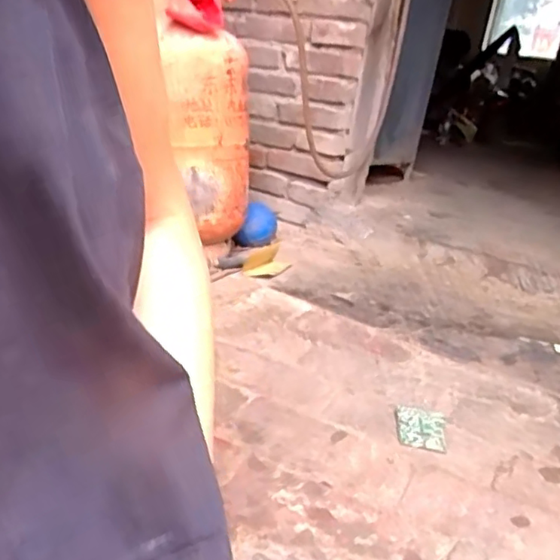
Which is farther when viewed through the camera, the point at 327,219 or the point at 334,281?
the point at 327,219

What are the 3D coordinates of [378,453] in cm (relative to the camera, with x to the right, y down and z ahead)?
(12.9, 22.7, 77.0)

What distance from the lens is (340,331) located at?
1137 mm

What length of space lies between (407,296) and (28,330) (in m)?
1.151

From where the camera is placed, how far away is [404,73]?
82.59 inches

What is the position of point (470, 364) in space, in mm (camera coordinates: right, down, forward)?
(341, 152, 1058)

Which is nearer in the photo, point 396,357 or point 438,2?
point 396,357

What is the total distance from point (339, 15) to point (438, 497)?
124.9 cm

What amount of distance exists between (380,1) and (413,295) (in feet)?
2.573

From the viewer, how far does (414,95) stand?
211.2cm

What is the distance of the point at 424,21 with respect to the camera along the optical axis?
2063 millimetres

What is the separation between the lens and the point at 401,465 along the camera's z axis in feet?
2.467

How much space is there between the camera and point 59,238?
0.654ft

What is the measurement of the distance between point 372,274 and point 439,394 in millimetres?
524

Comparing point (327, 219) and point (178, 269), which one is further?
point (327, 219)

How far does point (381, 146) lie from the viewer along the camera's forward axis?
2.044m

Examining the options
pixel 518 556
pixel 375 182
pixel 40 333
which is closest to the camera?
pixel 40 333

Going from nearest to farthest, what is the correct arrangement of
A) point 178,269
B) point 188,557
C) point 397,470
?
1. point 188,557
2. point 178,269
3. point 397,470

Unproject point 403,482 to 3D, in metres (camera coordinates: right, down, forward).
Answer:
(0.151, 0.248, 0.721)

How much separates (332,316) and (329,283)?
0.548 feet

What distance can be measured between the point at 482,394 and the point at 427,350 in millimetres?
160

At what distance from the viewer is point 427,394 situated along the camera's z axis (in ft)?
3.133

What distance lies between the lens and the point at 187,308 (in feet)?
1.122
